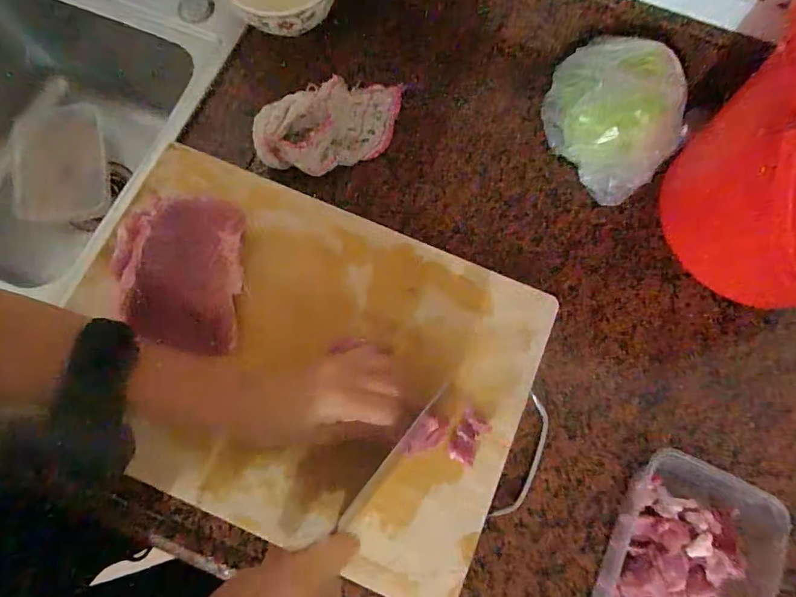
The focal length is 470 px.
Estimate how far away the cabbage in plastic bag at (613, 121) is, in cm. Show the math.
Edges: (613, 35), (613, 206)
True size ~ 15.8 cm
Apparent size = 206 - 35 = 171 px
Depth = focal length * true size / apparent size = 470 * 15.8 / 171 = 43.4 cm
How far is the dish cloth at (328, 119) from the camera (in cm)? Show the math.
Edges: (252, 139), (404, 88)
True size ~ 15.6 cm
Apparent size = sqrt((404 - 252)**2 + (139 - 88)**2) = 160 px
Depth = focal length * true size / apparent size = 470 * 15.6 / 160 = 45.8 cm
